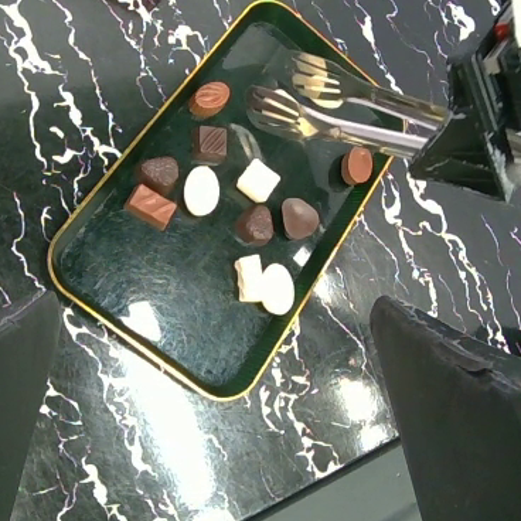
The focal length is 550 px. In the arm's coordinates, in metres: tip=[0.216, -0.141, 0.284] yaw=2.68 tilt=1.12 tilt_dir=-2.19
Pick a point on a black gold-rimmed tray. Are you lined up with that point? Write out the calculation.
Black gold-rimmed tray: at (162, 288)
Where the gripper would land if it went straight down: (97, 343)
Offset right in the image ≈ 0.046 m
Offset up in the image ≈ 0.043 m
Image right, in the arm's axes = (cos(yaw), sin(yaw)) = (cos(2.68), sin(2.68)) = (-0.895, 0.445)
Image up, in the arm's axes = (-sin(yaw), cos(yaw)) = (-0.445, -0.895)
Move = offset right × image right + offset up × image up = 0.046 × (-0.895, 0.445) + 0.043 × (-0.445, -0.895) = (-0.060, -0.018) m
Target = tip + move = (0.216, -0.141) + (-0.060, -0.018) = (0.156, -0.159) m
Distance to move = √((-0.060)² + (-0.018)²) = 0.063 m
Lined up (within 0.02 m)? 0.063 ≥ 0.02, so no
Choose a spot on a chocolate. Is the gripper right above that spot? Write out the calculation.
Chocolate: at (300, 218)
Where the gripper would land if it went straight down: (97, 343)
Offset right in the image ≈ 0.153 m
Offset up in the image ≈ 0.103 m
Image right, in the arm's axes = (cos(yaw), sin(yaw)) = (cos(2.68), sin(2.68)) = (-0.895, 0.445)
Image up, in the arm's axes = (-sin(yaw), cos(yaw)) = (-0.445, -0.895)
Move = offset right × image right + offset up × image up = 0.153 × (-0.895, 0.445) + 0.103 × (-0.445, -0.895) = (-0.183, -0.024) m
Target = tip + move = (0.216, -0.141) + (-0.183, -0.024) = (0.033, -0.165) m
Distance to move = √((-0.183)² + (-0.024)²) = 0.185 m
Lined up (within 0.02 m)? 0.185 ≥ 0.02, so no
